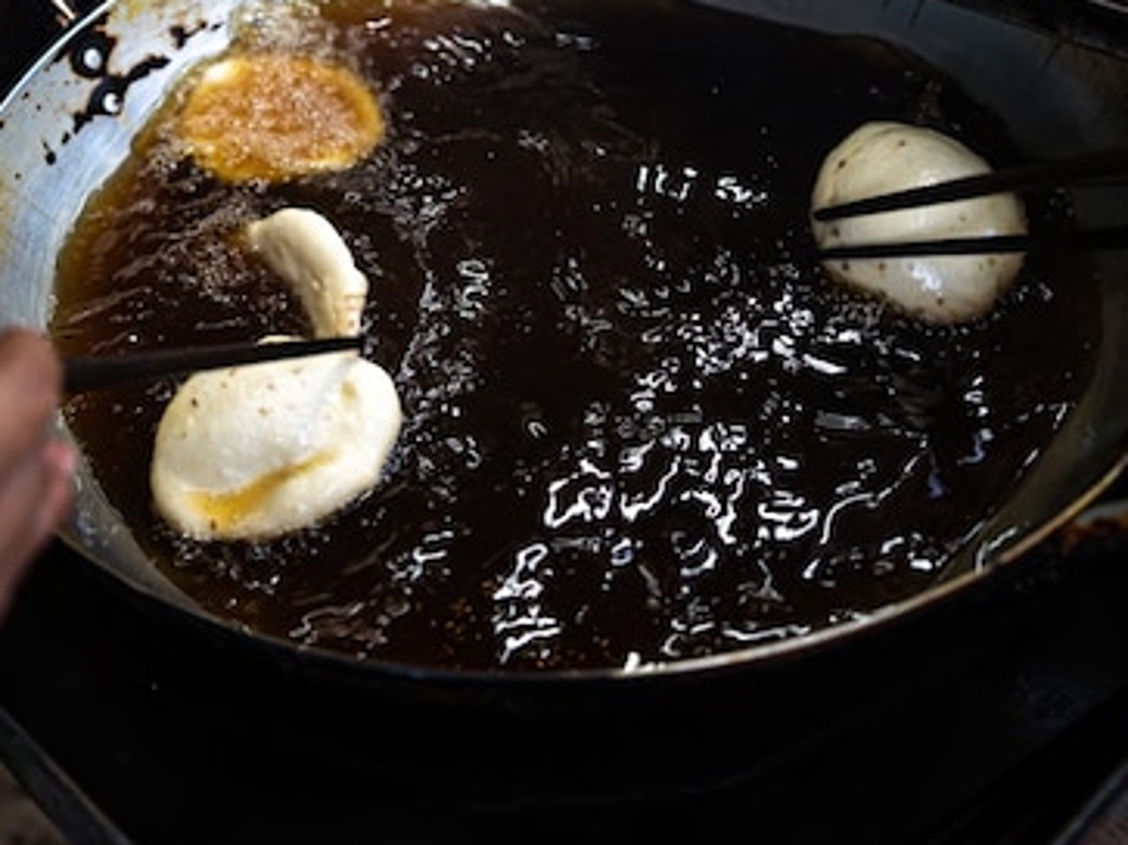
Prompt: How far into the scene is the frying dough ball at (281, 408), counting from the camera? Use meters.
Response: 0.79 meters.

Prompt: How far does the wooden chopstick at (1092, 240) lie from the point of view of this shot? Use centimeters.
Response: 74 centimeters.

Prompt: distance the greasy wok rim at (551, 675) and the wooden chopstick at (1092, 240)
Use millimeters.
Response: 292 millimeters.

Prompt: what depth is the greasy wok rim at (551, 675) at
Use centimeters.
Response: 66 centimeters.

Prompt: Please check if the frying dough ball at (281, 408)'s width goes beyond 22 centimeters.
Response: No.

